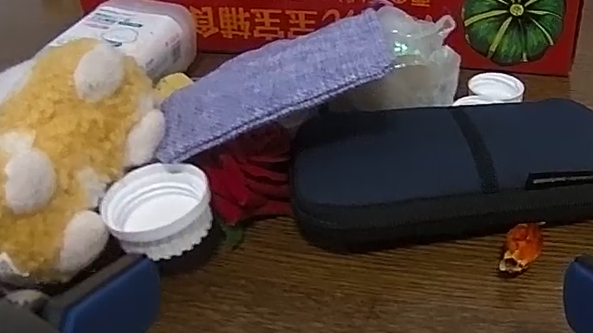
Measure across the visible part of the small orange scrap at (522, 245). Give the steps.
Physical size ≈ 2.1 cm
Edge pixels: (514, 276), (529, 222)
Size in the image = √((529 - 514)² + (276 - 222)²) = 56 px
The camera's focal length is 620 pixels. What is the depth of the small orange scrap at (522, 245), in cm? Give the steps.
Depth = focal length · physical size / size in the image = 620 · 2.1 / 56 = 23.2 cm
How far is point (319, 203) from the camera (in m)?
0.223
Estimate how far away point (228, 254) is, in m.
0.234
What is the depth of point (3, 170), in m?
0.180
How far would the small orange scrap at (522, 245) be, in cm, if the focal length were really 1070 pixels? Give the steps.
Depth = focal length · physical size / size in the image = 1070 · 2.1 / 56 = 40.1 cm
